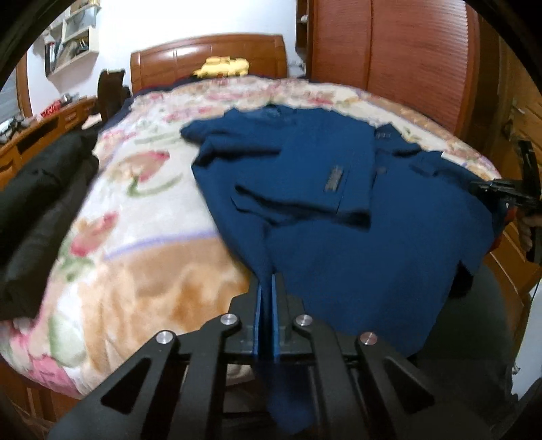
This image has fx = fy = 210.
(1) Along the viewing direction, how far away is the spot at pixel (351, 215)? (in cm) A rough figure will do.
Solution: Measured from the camera, the spot at pixel (351, 215) is 18 cm away.
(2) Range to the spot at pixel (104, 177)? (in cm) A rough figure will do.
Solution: In this image, the depth of the spot at pixel (104, 177) is roughly 32 cm.
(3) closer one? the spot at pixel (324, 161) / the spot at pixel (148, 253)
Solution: Of the two, the spot at pixel (324, 161) and the spot at pixel (148, 253), the one nearest the camera is the spot at pixel (148, 253).
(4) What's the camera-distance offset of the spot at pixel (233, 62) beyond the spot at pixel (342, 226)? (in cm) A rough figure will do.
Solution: Depth-wise, the spot at pixel (233, 62) exceeds the spot at pixel (342, 226) by 115 cm.
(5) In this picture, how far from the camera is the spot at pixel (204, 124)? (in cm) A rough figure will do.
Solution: The estimated depth of the spot at pixel (204, 124) from the camera is 37 cm.
